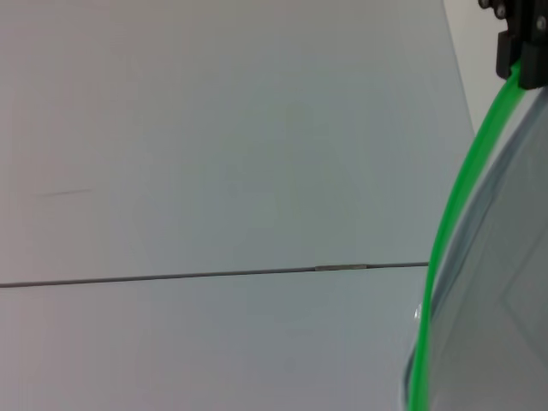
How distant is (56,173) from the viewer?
0.50 metres

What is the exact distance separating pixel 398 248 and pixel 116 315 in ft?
0.86

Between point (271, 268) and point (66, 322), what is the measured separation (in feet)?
0.61

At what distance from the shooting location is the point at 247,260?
477 millimetres

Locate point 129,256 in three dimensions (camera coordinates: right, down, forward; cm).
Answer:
(-12.6, 4.4, 47.6)

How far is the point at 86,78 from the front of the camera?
20.58 inches

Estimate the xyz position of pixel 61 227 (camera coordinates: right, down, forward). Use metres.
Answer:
(-0.190, 0.018, 0.482)

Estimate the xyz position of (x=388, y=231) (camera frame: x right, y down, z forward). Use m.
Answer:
(0.112, 0.022, 0.486)

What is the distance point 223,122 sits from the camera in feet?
1.69

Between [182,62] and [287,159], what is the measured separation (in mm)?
148

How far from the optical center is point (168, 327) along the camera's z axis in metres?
0.46

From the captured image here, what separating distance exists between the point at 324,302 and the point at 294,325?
0.113 ft

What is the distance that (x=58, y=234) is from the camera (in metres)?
0.48

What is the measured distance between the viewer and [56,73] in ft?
1.72

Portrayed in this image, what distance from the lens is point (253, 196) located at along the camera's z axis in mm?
493

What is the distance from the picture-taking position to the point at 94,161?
1.639ft

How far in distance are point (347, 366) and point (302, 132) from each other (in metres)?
0.22

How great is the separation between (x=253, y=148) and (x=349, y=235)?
0.12m
